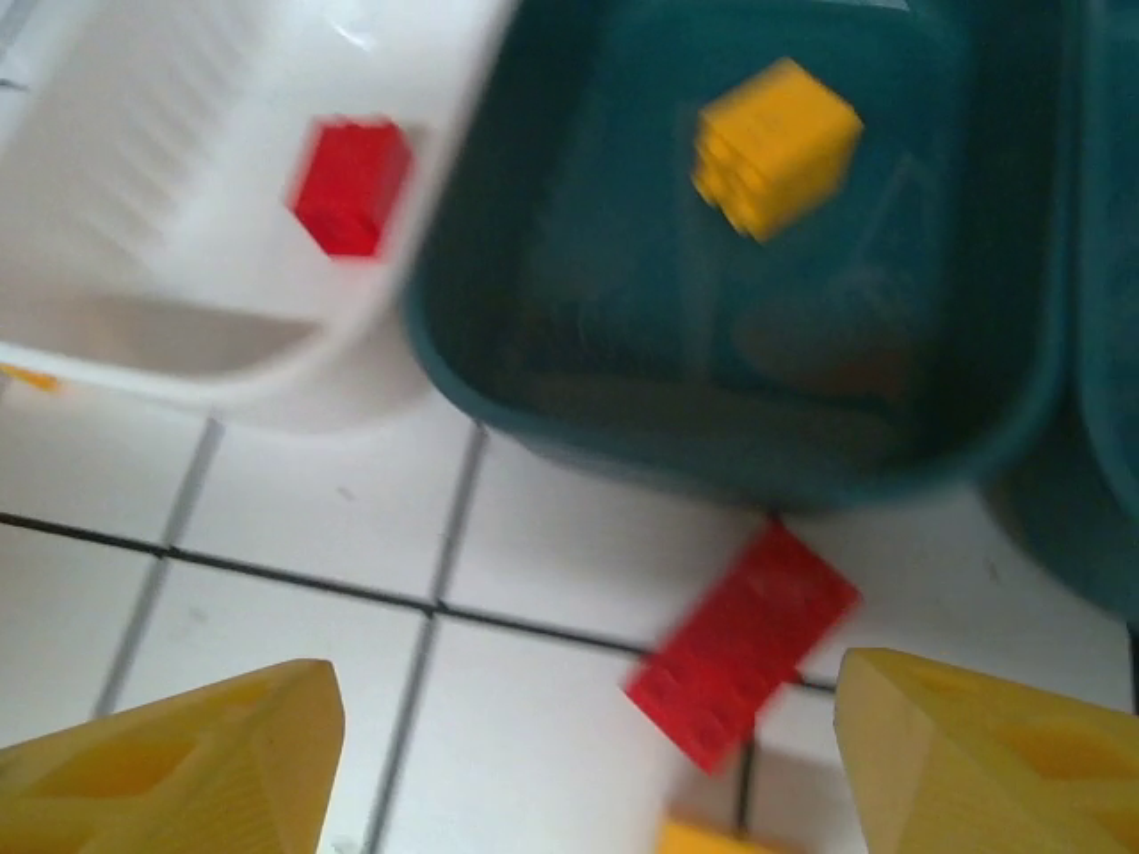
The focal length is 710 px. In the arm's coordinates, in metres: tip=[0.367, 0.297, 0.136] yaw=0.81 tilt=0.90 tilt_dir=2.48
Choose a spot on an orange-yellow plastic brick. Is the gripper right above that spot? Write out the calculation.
Orange-yellow plastic brick: at (776, 141)
Spot straight below the gripper: (638, 724)
Error right in the image ≈ 0.056 m
Error up in the image ≈ 0.171 m
Image right, in the arm's axes = (cos(yaw), sin(yaw)) = (cos(0.81), sin(0.81)) = (0.689, 0.724)
Image up, in the arm's axes = (-sin(yaw), cos(yaw)) = (-0.724, 0.689)
Move = error right * image right + error up * image up = 0.056 * (0.689, 0.724) + 0.171 * (-0.724, 0.689) = (-0.085, 0.158) m
Target = tip + move = (0.367, 0.297) + (-0.085, 0.158) = (0.282, 0.455) m
Distance to move = sqrt((-0.085)^2 + 0.158^2) = 0.179 m
Lined up (within 0.02 m)? 0.179 >= 0.02, so no
